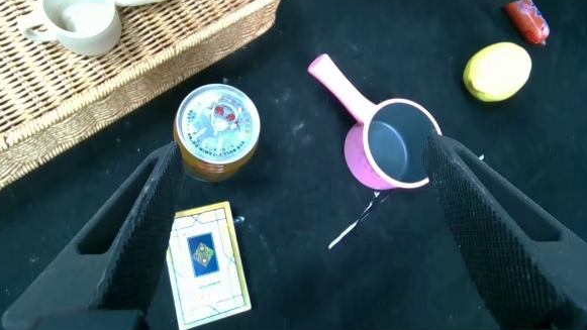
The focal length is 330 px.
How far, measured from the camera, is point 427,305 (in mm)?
351

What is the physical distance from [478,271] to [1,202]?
331 mm

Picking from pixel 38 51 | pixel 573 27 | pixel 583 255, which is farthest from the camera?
pixel 573 27

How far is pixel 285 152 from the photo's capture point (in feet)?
1.09

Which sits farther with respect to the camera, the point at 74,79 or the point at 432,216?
the point at 432,216

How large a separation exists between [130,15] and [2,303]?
269 millimetres

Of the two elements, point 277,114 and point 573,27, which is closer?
point 277,114

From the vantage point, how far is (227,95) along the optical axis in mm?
236

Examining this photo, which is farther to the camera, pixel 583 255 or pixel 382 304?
pixel 382 304

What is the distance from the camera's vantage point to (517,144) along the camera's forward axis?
1.414 ft

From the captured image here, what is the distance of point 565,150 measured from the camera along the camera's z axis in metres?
0.46

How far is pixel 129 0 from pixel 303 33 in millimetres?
177

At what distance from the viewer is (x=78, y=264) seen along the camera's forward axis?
68 millimetres

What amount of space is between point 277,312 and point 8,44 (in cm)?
33.8

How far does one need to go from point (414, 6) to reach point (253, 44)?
8.72 inches

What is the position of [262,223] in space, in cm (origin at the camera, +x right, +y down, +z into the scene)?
(-3.0, 5.6, 31.3)

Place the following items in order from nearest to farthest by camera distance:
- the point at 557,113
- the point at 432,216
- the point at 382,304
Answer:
the point at 382,304
the point at 432,216
the point at 557,113

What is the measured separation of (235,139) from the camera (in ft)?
0.77

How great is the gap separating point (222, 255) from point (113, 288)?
0.23 meters

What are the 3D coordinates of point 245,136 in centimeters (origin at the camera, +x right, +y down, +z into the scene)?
(-3.6, -2.1, 23.7)

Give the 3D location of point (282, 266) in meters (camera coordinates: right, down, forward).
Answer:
(-0.011, 0.097, 0.312)

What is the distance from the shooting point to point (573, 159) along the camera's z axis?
45.7 centimetres

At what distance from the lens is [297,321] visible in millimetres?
307
